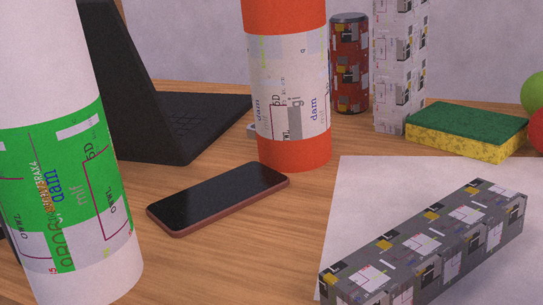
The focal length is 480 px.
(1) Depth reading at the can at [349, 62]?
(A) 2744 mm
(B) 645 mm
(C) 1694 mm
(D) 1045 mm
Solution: B
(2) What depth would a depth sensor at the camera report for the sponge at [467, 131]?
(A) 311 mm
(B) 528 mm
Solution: B
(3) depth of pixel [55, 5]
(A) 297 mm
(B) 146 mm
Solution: A
